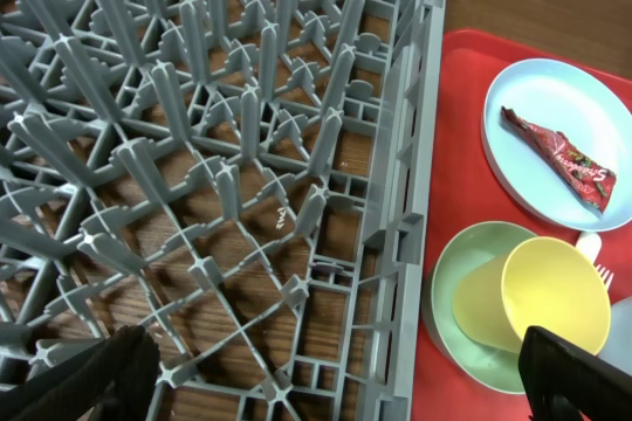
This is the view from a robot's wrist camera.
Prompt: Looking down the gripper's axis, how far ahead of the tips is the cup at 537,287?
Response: 151 mm.

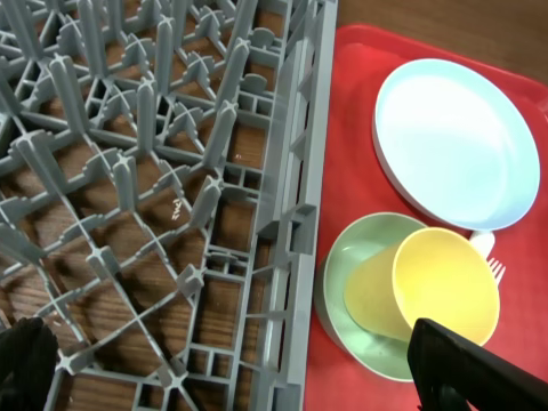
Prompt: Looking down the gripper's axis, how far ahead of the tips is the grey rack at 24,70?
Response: 237 mm.

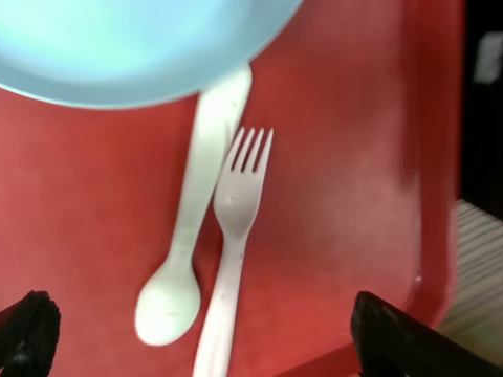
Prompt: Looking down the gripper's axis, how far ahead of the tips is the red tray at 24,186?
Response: 65 mm.

